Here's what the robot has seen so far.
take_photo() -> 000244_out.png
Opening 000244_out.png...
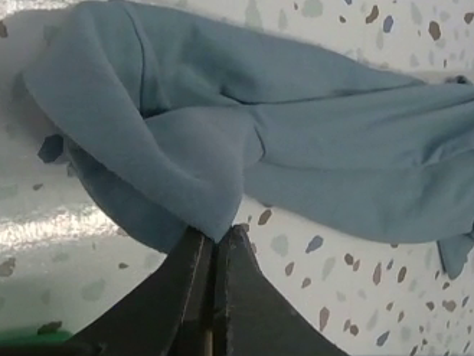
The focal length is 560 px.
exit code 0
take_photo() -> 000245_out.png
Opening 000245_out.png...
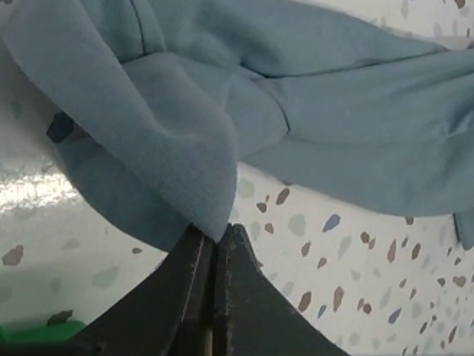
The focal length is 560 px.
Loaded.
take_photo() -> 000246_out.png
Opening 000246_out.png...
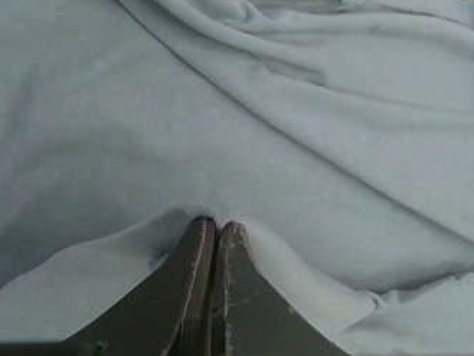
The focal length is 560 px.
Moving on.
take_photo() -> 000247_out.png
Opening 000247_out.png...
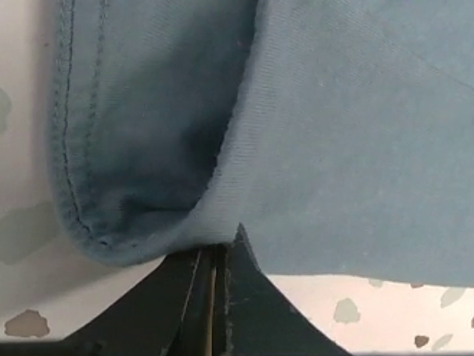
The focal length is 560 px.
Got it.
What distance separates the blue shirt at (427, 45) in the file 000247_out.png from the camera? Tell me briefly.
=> The blue shirt at (427, 45) in the file 000247_out.png sits about 159 mm away.
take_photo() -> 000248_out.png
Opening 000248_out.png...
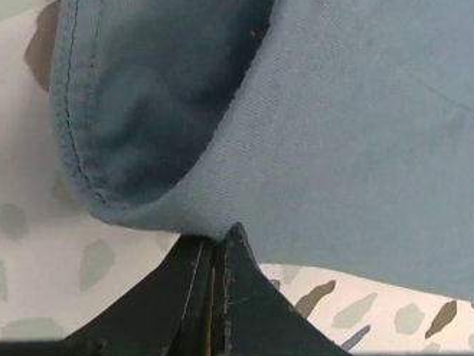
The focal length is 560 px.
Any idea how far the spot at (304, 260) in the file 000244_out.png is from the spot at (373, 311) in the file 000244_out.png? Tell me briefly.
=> About 113 mm, straight-line.
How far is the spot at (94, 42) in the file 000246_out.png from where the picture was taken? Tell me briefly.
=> It's about 275 mm away.
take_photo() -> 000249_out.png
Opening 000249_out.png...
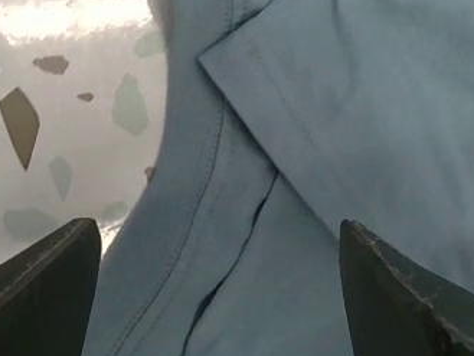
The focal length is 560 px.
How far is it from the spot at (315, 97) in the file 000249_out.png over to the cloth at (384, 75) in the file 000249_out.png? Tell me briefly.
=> The distance is about 37 mm.
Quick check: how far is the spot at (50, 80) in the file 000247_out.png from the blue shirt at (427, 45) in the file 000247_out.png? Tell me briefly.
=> Best guess: 105 mm.
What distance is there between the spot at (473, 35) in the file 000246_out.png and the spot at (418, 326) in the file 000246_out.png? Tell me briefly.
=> That's roughly 224 mm.
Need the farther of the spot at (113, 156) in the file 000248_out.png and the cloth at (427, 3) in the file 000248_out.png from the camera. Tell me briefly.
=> It's the cloth at (427, 3) in the file 000248_out.png.
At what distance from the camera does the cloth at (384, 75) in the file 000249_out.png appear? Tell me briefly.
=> The depth is 250 mm.
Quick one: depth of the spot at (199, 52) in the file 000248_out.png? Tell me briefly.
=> 147 mm from the camera.
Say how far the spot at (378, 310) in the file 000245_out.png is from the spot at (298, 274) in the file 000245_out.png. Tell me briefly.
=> They're about 121 mm apart.
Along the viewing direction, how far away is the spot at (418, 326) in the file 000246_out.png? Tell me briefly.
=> Close to 419 mm.
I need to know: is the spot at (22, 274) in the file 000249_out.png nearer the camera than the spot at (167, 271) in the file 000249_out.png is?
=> yes
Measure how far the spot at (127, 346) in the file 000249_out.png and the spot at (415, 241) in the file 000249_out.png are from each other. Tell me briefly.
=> Close to 145 mm.
